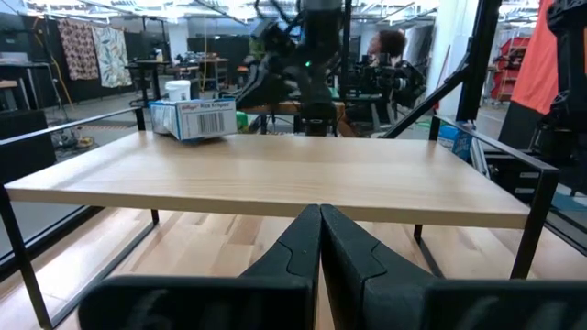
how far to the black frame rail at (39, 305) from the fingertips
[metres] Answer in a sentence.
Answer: The distance from the fingertips to the black frame rail at (39, 305) is 0.333 metres.
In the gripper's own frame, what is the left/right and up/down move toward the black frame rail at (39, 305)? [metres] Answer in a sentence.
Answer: The sideways and vertical offset from the gripper's axis to the black frame rail at (39, 305) is 0.258 metres left and 0.168 metres down.
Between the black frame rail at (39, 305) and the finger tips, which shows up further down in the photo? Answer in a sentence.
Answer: The black frame rail at (39, 305) is further down in the photo.
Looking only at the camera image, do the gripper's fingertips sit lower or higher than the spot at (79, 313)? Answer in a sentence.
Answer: In the camera image, the gripper's fingertips appear higher than the spot at (79, 313).
